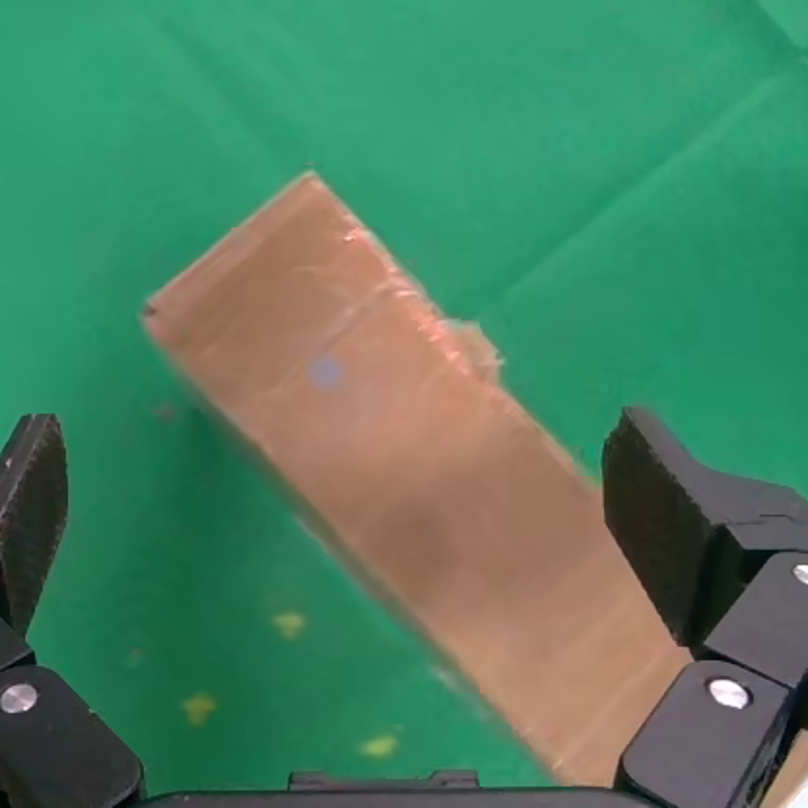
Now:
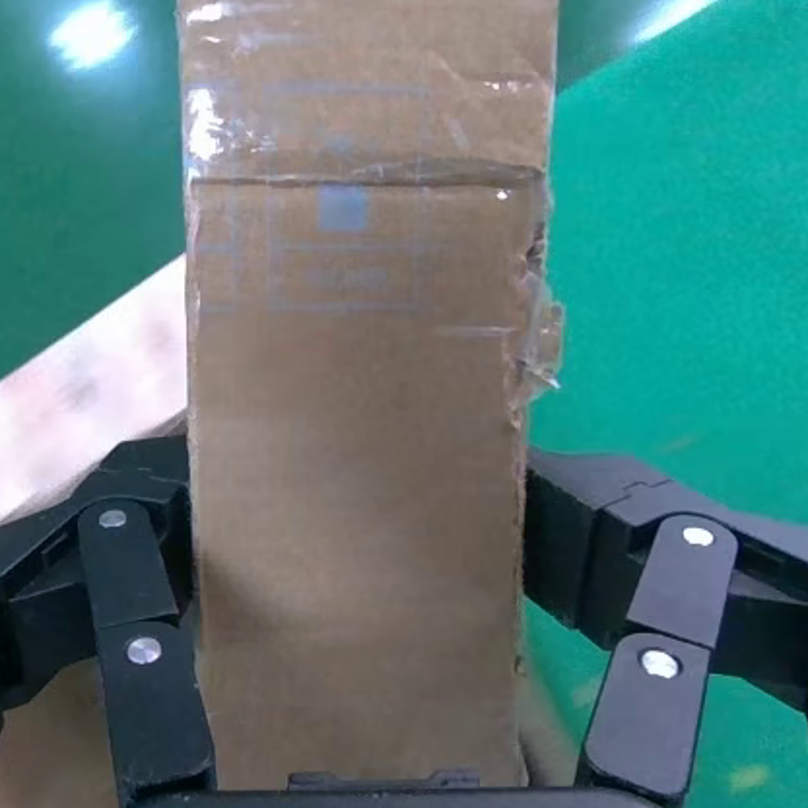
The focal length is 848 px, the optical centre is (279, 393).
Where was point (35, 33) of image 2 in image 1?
out of view
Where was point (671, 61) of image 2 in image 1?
out of view
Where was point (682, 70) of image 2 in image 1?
out of view
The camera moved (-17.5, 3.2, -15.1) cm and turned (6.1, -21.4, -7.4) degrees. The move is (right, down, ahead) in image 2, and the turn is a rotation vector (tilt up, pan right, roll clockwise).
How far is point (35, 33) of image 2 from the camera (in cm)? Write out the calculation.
Match in image 1: out of view, so can't triangulate
Depth ≈ 69.7 cm
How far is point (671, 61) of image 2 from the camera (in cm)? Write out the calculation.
Match in image 1: out of view, so can't triangulate
Depth ≈ 58.6 cm
